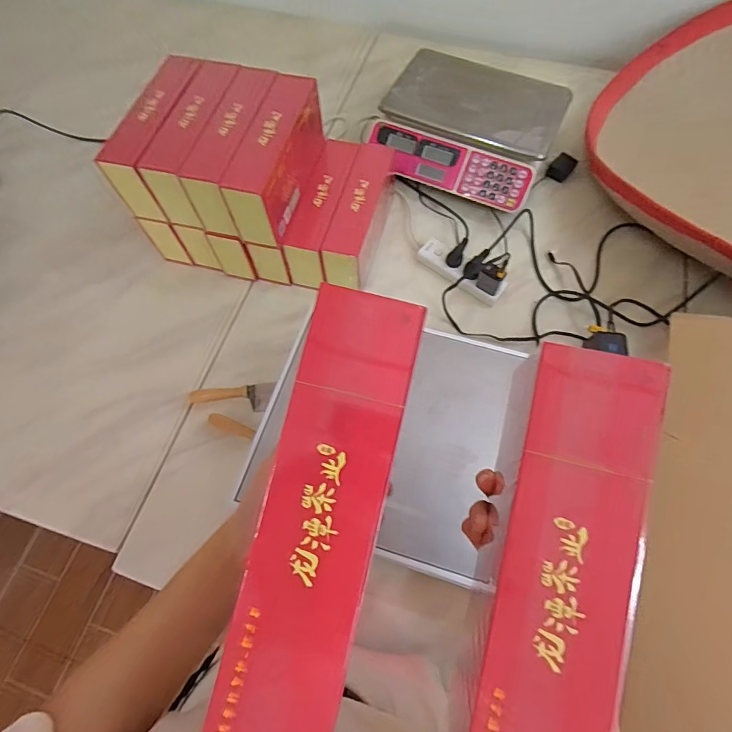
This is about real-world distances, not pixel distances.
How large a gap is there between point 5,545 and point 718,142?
2277mm

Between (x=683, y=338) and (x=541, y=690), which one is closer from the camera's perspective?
(x=541, y=690)

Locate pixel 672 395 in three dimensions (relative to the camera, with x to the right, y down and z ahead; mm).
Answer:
(385, 38, 534)

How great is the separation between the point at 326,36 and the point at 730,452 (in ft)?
4.50

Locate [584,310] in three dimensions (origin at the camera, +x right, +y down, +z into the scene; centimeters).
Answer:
(39.1, -9.9, 76.2)

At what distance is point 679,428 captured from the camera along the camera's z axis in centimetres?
52.3

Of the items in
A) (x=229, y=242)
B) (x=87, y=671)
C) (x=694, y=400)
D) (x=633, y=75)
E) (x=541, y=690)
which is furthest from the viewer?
(x=633, y=75)

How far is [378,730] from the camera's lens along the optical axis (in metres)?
0.31

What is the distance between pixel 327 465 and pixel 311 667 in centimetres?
10.6

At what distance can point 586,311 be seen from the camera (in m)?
0.76

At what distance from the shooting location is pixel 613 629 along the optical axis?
8.59 inches

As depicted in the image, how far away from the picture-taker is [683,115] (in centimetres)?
104.4

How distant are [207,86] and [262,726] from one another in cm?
84.2

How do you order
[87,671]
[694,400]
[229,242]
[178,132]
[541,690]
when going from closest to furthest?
[541,690] < [87,671] < [694,400] < [178,132] < [229,242]

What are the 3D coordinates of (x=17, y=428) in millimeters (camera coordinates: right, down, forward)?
(-606, 108, 740)

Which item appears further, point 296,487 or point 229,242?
point 229,242

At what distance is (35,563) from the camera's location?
1290 mm

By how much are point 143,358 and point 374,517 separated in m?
0.78

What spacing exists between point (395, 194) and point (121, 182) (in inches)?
20.00

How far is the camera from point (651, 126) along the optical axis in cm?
107.3

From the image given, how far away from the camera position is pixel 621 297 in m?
0.78

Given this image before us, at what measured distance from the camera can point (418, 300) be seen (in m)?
0.82

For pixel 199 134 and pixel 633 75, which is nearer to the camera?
pixel 199 134
